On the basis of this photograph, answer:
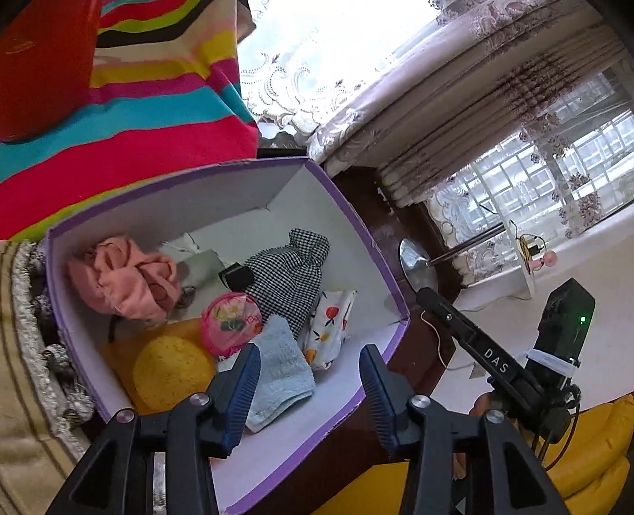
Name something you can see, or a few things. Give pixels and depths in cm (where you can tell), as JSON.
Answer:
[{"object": "round pink pouch", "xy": [232, 323], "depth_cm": 23.9}, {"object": "fruit-print cloth", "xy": [330, 327], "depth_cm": 31.4}, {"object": "yellow sponge", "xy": [172, 370], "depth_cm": 19.8}, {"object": "fringed cushion", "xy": [6, 370]}, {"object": "pink scrunched cloth", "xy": [129, 280], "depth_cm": 17.1}, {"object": "checkered pouch", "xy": [287, 276], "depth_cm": 30.9}]

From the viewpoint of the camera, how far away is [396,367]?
46.32 inches

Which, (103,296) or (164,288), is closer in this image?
(103,296)

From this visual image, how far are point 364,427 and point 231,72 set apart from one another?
120.3 cm

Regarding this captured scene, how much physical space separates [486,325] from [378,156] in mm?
1148

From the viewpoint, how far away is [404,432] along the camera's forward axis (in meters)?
0.064

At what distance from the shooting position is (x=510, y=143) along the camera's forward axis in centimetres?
125.4

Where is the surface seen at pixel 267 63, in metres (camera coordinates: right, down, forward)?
(-0.162, -0.684, 0.723)

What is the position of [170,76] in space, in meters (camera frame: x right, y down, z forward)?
(-0.187, -0.245, 0.245)

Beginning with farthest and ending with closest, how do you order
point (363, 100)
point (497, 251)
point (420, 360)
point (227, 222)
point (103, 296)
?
1. point (497, 251)
2. point (420, 360)
3. point (363, 100)
4. point (227, 222)
5. point (103, 296)

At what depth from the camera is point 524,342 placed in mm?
833

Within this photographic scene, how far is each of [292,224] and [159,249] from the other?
186mm

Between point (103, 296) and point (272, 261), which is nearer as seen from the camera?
point (103, 296)

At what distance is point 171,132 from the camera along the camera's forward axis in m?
0.216

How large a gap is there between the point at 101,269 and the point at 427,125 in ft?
5.141

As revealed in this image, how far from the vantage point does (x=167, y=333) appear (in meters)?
0.213

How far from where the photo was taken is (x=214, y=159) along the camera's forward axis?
0.237 metres

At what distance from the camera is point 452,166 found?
1.368 m
